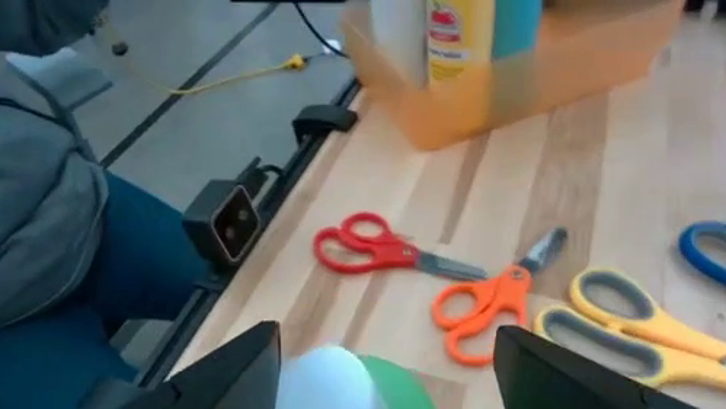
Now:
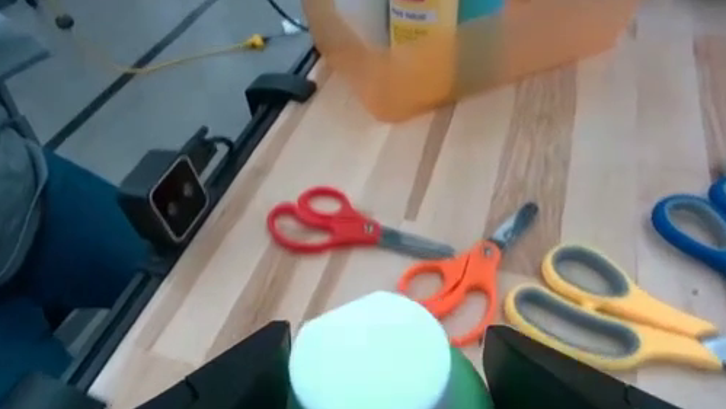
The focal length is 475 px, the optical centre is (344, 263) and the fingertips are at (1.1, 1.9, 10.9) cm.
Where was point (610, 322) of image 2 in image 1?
[634, 343]
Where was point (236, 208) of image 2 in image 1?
[284, 231]
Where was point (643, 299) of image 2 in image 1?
[668, 322]
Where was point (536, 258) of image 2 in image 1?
[564, 281]
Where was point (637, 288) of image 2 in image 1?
[663, 312]
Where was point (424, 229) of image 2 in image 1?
[458, 252]
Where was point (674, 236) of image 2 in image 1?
[701, 262]
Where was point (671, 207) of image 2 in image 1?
[698, 234]
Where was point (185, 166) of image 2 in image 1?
[241, 195]
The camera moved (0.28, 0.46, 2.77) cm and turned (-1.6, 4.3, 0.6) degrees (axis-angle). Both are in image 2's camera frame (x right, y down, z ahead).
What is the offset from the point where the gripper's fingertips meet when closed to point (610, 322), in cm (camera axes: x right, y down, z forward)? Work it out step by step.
Same point in image 1: (634, 343)
Lens distortion: small
With the camera's turn undone = (634, 343) rotated by (1.6, -4.3, -0.6) degrees = (587, 324)
Disparity in x = 587 - 610 = -23 px
Pixels from centre = 587 - 344 = 243 px
Depth = (focal length * move right - pixels from centre * move ahead) / disparity = (475 * 0.28 - 243 * 2.77) / (-23) = (133 - 673.11) / (-23) = -540.11 / (-23) = 23.5 cm
Right of the camera = (x - centre x) * depth / focal length = (610 - 344) * 23.5 / 475 = 13.2 cm
Down from the camera = (y - centre y) * depth / focal length = (322 - 263) * 23.5 / 475 = 2.9 cm
Offset = (right, down, depth) - fingertips = (13.2, 2.9, 23.5) - (1.1, 1.9, 10.9) = (12.1, 1.0, 12.6) cm
Between the fingers? no
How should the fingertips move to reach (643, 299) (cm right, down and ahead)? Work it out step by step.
Same point in image 1: (668, 322)
Lens distortion: small
With the camera's turn undone = (668, 322) rotated by (1.6, -4.3, -0.6) degrees = (618, 303)
Disparity in x = 618 - 643 = -25 px
Pixels from centre = 618 - 344 = 274 px
Depth = (focal length * move right - pixels from centre * move ahead) / disparity = (475 * 0.28 - 274 * 2.77) / (-25) = (133 - 758.98) / (-25) = -625.98 / (-25) = 25.0 cm
Right of the camera ≈ 15.9 cm
Down from the camera ≈ 1.9 cm
Offset = (right, down, depth) - fingertips = (15.9, 1.9, 25.0) - (1.1, 1.9, 10.9) = (14.8, 0.0, 14.1) cm
Between the fingers? no
